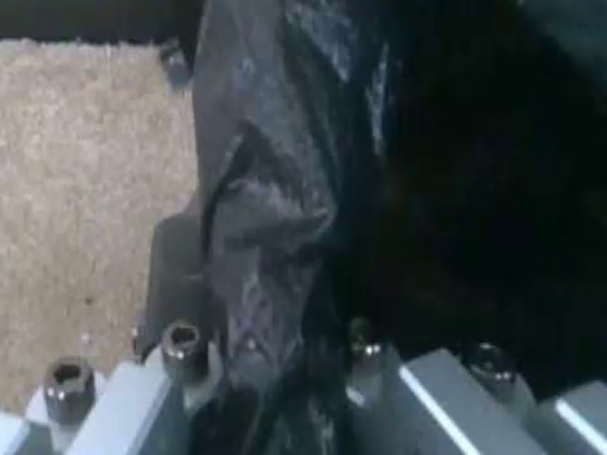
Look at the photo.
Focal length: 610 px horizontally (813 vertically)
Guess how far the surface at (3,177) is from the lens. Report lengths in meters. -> 0.471 meters
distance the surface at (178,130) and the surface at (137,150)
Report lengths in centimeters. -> 4.0 centimeters
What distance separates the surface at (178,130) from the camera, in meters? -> 0.530 meters
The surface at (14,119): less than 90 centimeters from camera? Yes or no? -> yes
